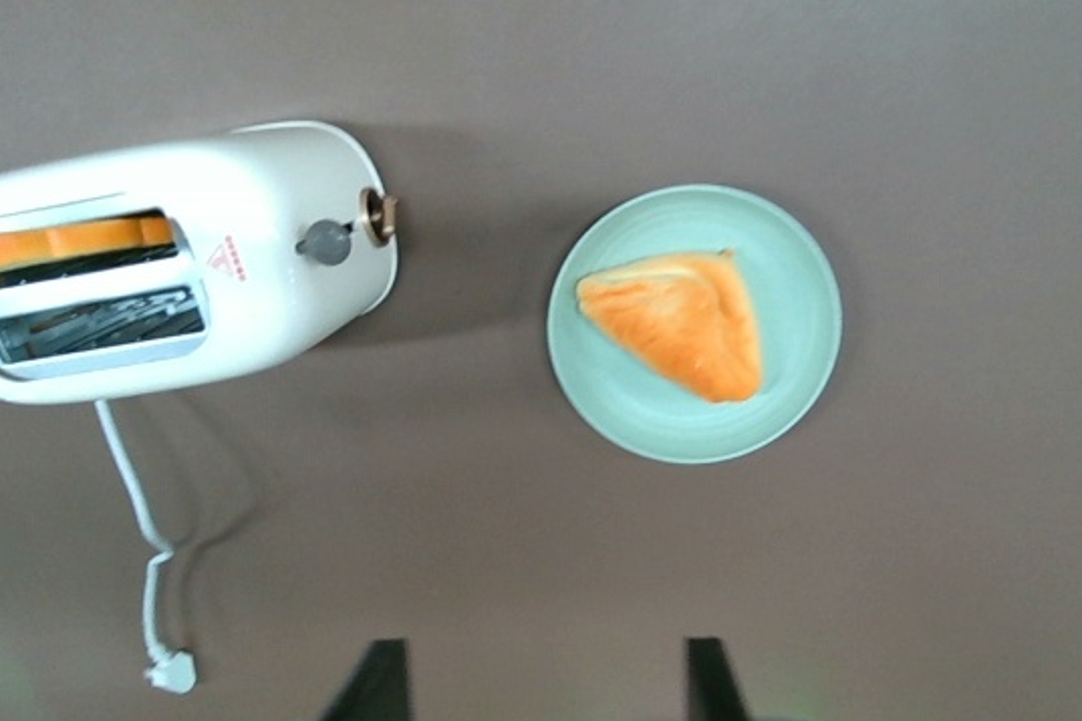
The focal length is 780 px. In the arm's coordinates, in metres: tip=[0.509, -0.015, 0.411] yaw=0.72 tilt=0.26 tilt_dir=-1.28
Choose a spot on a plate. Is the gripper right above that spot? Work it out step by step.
Plate: at (635, 405)
Spot straight below the gripper: (650, 254)
Error right in the image ≈ -0.012 m
Error up in the image ≈ -0.113 m
Image right, in the arm's axes = (cos(yaw), sin(yaw)) = (cos(0.72), sin(0.72)) = (0.752, 0.659)
Image up, in the arm's axes = (-sin(yaw), cos(yaw)) = (-0.659, 0.752)
Move = error right × image right + error up × image up = -0.012 × (0.752, 0.659) + (-0.113) × (-0.659, 0.752) = (0.065, -0.093) m
Goal = tip + move = (0.509, -0.015) + (0.065, -0.093) = (0.574, -0.108) m
Length of the move = √(0.065² + (-0.093)²) = 0.113 m
Lined up (within 0.02 m)? 0.113 ≥ 0.02, so no
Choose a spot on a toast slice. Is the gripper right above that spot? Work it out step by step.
Toast slice: at (675, 309)
Spot straight below the gripper: (650, 254)
Error right in the image ≈ 0.018 m
Error up in the image ≈ -0.030 m
Image right, in the arm's axes = (cos(yaw), sin(yaw)) = (cos(0.72), sin(0.72)) = (0.752, 0.659)
Image up, in the arm's axes = (-sin(yaw), cos(yaw)) = (-0.659, 0.752)
Move = error right × image right + error up × image up = 0.018 × (0.752, 0.659) + (-0.030) × (-0.659, 0.752) = (0.033, -0.011) m
Goal = tip + move = (0.509, -0.015) + (0.033, -0.011) = (0.542, -0.026) m
Length of the move = √(0.033² + (-0.011)²) = 0.035 m
Lined up (within 0.02 m)? 0.035 ≥ 0.02, so no
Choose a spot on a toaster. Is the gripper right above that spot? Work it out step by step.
Toaster: at (266, 222)
Spot straight below the gripper: (650, 254)
Error right in the image ≈ -0.189 m
Error up in the image ≈ 0.048 m
Image right, in the arm's axes = (cos(yaw), sin(yaw)) = (cos(0.72), sin(0.72)) = (0.752, 0.659)
Image up, in the arm's axes = (-sin(yaw), cos(yaw)) = (-0.659, 0.752)
Move = error right × image right + error up × image up = -0.189 × (0.752, 0.659) + 0.048 × (-0.659, 0.752) = (-0.174, -0.088) m
Goal = tip + move = (0.509, -0.015) + (-0.174, -0.088) = (0.335, -0.103) m
Length of the move = √((-0.174)² + (-0.088)²) = 0.195 m
Lined up (within 0.02 m)? 0.195 ≥ 0.02, so no
